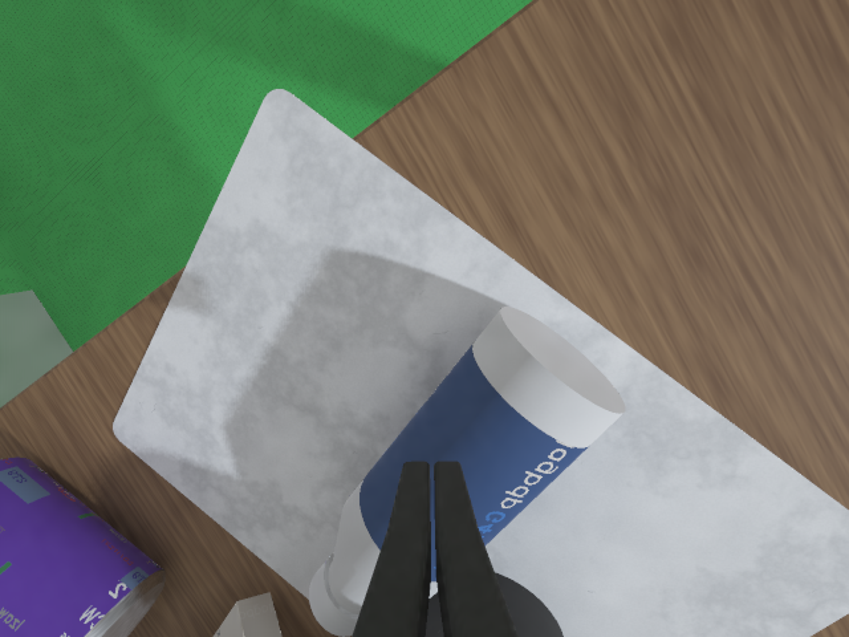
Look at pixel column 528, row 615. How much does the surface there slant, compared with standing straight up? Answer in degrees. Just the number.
4
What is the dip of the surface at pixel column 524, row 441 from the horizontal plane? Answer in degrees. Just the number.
7
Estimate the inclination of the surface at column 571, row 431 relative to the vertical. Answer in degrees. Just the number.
62
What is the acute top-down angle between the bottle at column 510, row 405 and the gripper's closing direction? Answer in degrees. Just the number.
54
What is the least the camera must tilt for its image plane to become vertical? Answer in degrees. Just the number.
70
